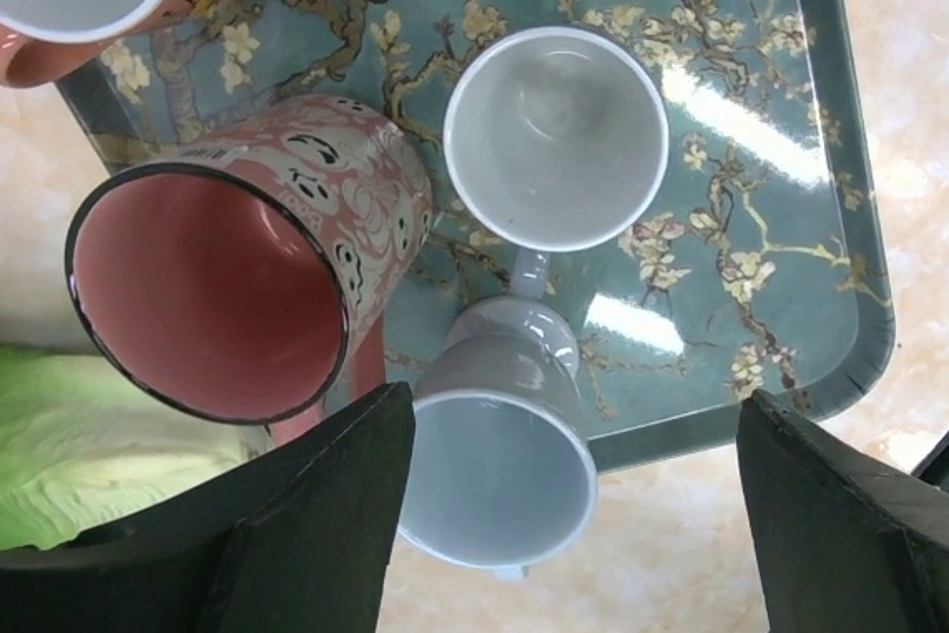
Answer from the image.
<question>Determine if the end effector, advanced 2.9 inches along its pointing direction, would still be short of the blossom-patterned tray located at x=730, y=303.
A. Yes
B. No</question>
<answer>A</answer>
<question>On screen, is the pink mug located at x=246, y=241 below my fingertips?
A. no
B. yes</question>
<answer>A</answer>
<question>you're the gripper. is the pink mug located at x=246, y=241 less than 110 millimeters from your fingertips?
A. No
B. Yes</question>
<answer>A</answer>
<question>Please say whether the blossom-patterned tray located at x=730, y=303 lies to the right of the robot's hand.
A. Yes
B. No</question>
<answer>A</answer>
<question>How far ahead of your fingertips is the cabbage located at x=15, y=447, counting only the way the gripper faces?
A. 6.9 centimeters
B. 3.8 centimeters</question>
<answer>A</answer>
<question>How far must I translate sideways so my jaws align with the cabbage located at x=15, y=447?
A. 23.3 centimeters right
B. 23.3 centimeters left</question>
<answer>B</answer>
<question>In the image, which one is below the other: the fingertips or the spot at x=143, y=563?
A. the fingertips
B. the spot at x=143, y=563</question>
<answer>B</answer>
